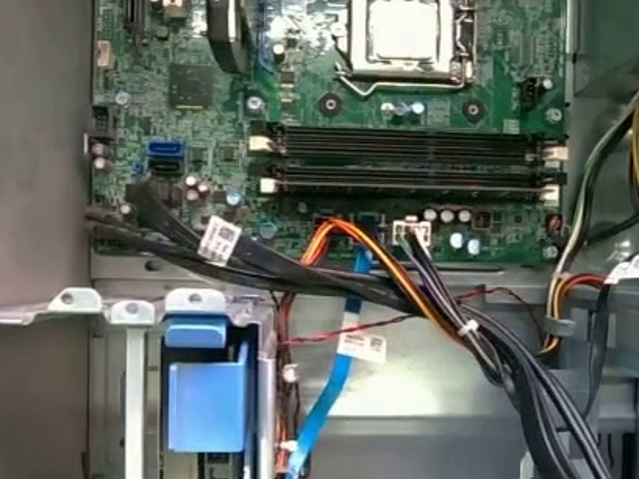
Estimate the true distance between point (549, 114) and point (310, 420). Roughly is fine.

about 20 centimetres

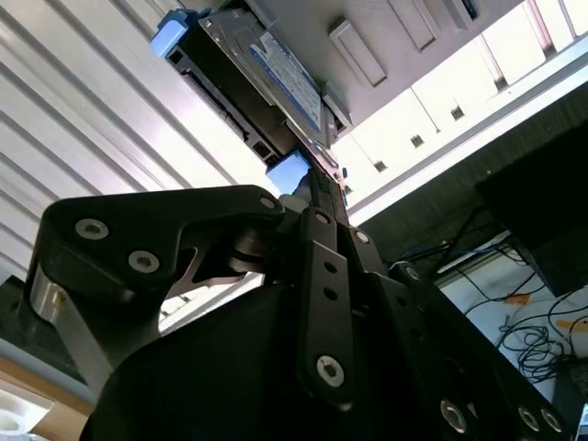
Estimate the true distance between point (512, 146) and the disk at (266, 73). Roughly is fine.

about 121 centimetres

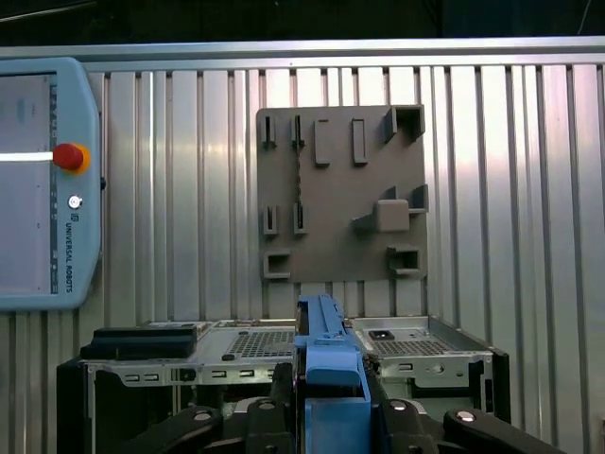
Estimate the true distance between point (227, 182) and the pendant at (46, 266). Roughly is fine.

about 23 centimetres

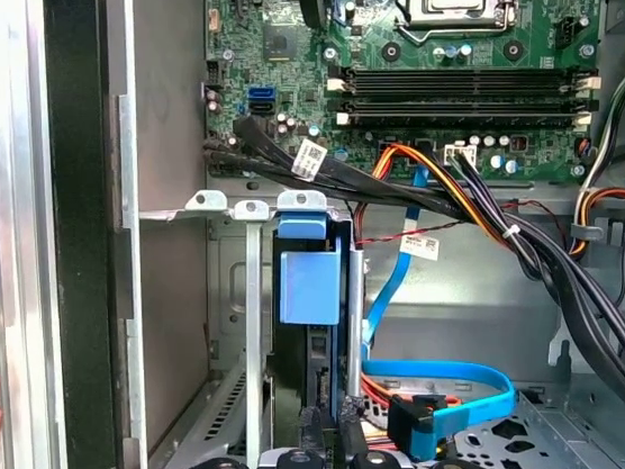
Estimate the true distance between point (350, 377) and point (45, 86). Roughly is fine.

about 15 centimetres

